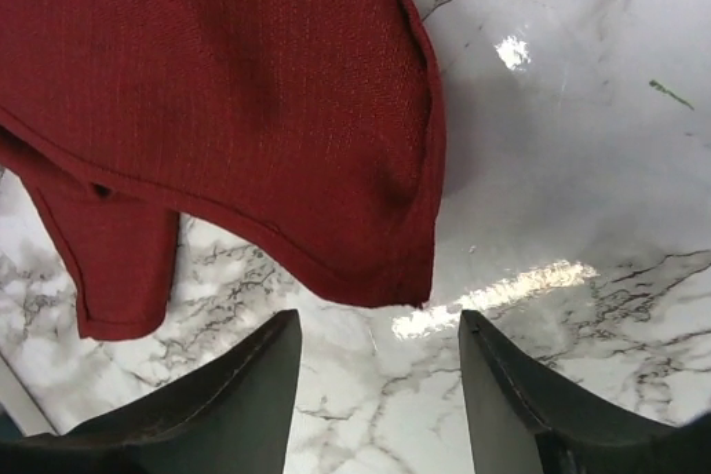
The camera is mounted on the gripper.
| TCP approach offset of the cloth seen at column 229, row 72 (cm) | 7.4 |
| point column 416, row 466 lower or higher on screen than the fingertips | lower |
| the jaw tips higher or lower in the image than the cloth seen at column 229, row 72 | lower |
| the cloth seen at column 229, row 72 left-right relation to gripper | left |
